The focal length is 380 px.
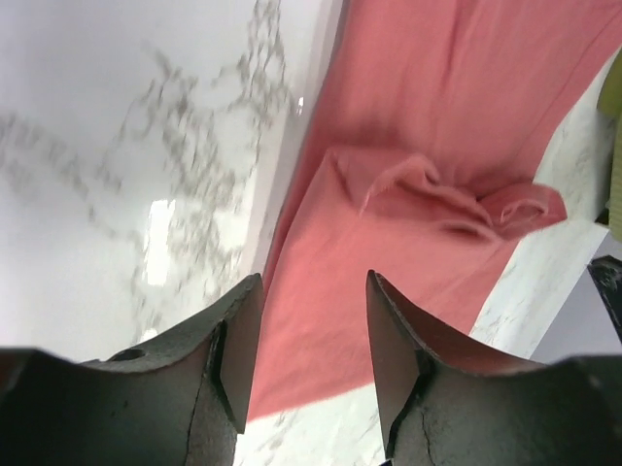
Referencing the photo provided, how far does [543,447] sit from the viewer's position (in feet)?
0.131

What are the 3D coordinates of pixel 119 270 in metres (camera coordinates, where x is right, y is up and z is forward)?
(-0.086, -0.016, 0.166)

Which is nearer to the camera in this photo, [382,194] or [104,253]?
[104,253]

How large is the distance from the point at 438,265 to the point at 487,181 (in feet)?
0.240

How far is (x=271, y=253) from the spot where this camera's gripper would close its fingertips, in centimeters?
6.3

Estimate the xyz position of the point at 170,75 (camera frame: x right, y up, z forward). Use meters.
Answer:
(-0.054, 0.059, 0.141)

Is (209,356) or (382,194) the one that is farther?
(382,194)

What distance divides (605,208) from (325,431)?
1.646ft

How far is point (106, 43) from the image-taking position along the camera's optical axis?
0.410 ft

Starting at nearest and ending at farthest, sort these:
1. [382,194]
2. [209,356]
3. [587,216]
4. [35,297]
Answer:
[209,356] → [35,297] → [382,194] → [587,216]

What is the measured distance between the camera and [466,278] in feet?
1.074

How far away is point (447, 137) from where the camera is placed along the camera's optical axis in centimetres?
24.0

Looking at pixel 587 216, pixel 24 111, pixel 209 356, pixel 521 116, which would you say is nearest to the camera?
pixel 209 356

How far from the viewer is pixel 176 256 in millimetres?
179

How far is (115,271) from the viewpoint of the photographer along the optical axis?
165mm

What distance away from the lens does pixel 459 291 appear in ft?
1.104

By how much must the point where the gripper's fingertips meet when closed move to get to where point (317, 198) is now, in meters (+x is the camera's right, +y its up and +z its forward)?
(0.002, 0.037, 0.041)

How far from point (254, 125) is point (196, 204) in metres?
0.044

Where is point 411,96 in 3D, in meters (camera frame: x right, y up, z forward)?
(0.052, 0.075, 0.207)

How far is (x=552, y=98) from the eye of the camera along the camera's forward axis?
0.282 meters

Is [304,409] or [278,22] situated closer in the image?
[278,22]

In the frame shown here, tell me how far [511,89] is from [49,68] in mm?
256

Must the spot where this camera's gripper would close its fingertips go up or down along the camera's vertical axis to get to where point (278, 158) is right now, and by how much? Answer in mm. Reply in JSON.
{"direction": "up", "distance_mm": 56}

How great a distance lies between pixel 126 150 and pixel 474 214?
0.203 metres

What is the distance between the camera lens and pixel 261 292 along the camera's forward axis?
14.6cm

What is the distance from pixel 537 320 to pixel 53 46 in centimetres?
71.2

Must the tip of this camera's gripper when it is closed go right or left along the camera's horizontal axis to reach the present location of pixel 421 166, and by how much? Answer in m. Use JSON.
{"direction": "right", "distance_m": 0.057}
